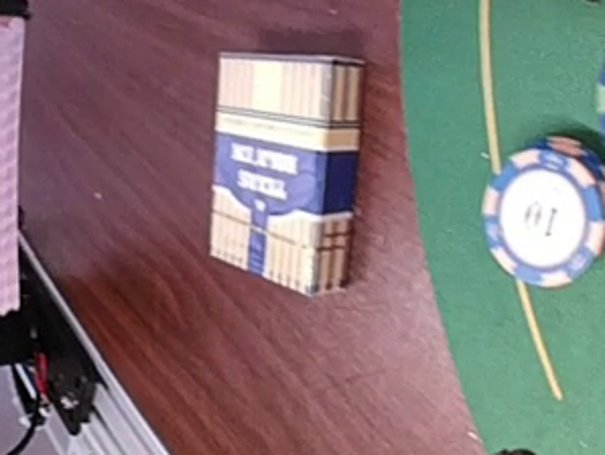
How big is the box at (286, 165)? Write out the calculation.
Real size ≈ 8.9 cm
Endpoints: (281, 282), (291, 55)
Size in pixels = √((291 - 281)² + (282 - 55)²) = 227 px
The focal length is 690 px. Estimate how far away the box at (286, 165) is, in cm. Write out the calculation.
Distance from the camera = focal length × real size / size in pixels = 690 × 8.9 / 227 = 27.1 cm
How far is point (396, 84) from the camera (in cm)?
24.5
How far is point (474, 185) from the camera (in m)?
0.22
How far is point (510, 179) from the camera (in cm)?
19.0
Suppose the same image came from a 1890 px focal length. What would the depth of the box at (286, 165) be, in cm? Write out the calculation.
Distance from the camera = focal length × real size / size in pixels = 1890 × 8.9 / 227 = 74.1 cm
